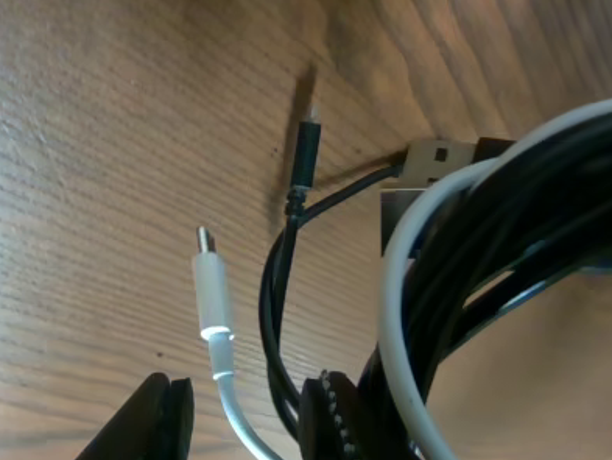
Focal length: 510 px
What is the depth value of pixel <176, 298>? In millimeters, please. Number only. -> 200
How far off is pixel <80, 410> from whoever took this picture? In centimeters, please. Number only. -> 20.6
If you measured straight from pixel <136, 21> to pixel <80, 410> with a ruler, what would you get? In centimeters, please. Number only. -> 16.0
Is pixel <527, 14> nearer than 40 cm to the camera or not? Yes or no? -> yes
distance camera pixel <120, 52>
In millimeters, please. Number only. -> 138
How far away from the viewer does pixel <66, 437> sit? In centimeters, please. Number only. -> 21.1
